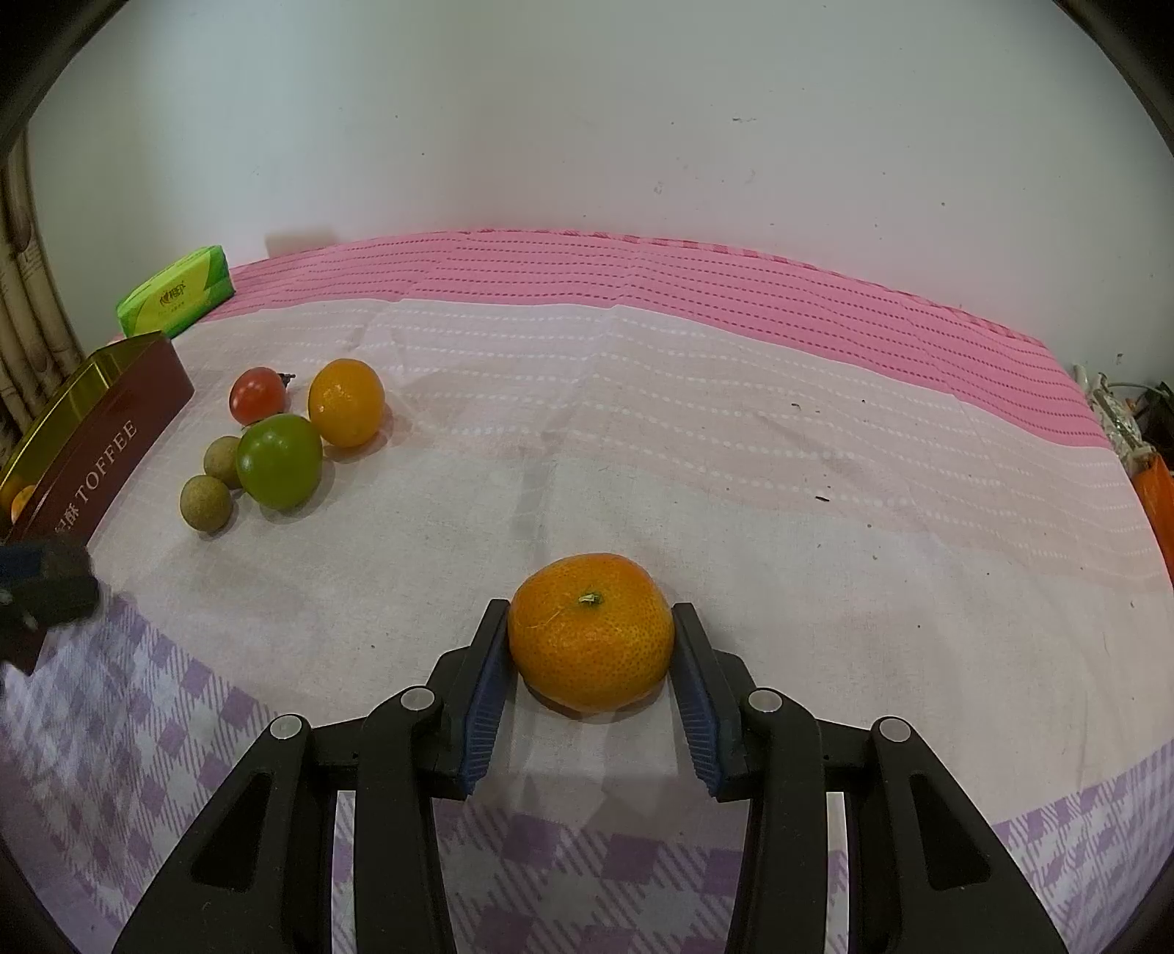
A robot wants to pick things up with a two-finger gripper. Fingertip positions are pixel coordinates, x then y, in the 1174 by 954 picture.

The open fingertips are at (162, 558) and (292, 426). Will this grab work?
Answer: No

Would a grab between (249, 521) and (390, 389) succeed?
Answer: Yes

